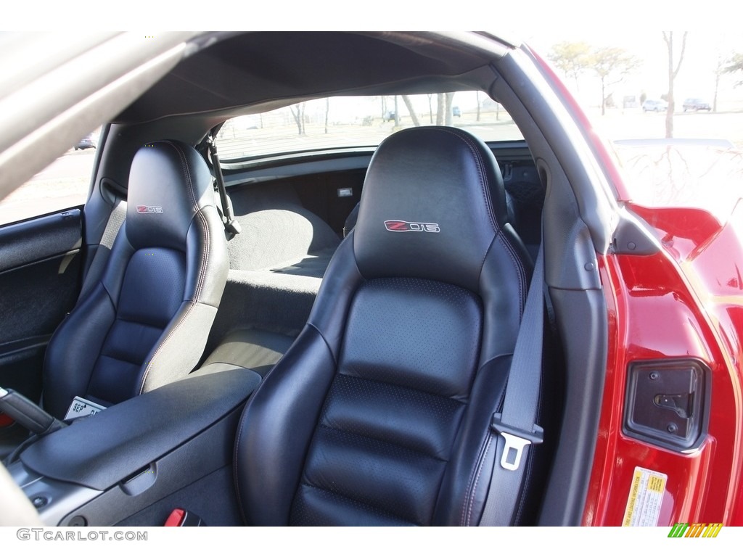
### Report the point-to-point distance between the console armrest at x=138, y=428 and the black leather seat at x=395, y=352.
~44 cm

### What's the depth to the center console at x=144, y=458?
~115 cm

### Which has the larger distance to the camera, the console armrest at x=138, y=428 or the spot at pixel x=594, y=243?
the console armrest at x=138, y=428

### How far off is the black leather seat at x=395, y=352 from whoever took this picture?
~125 cm

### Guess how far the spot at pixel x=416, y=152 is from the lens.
~121 cm

